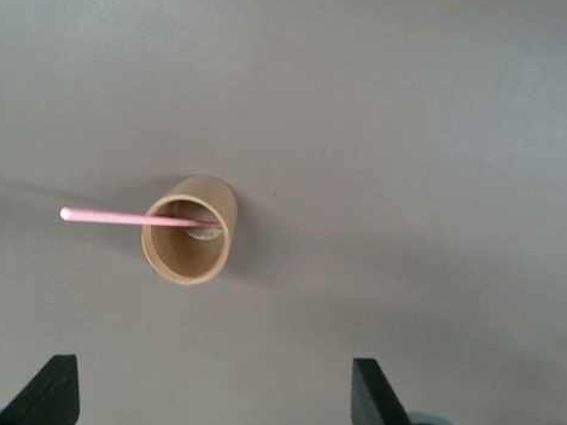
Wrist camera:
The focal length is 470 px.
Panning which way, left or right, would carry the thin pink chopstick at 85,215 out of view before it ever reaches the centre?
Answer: Right
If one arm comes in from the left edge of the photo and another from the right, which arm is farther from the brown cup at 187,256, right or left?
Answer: Right
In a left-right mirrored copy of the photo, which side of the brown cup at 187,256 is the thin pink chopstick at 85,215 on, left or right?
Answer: Right
